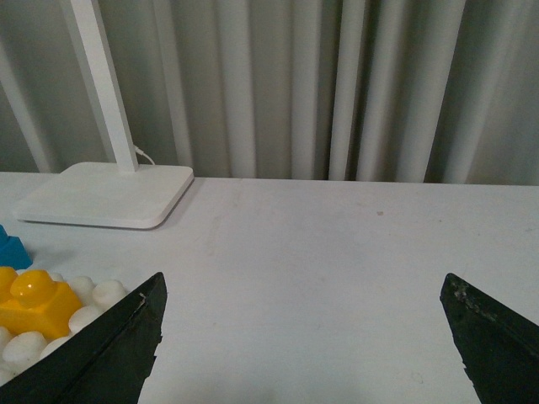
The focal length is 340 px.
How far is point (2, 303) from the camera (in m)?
0.248
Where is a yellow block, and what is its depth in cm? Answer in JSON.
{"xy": [36, 303], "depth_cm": 24.3}
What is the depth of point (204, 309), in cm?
31.4
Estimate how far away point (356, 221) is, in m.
0.437
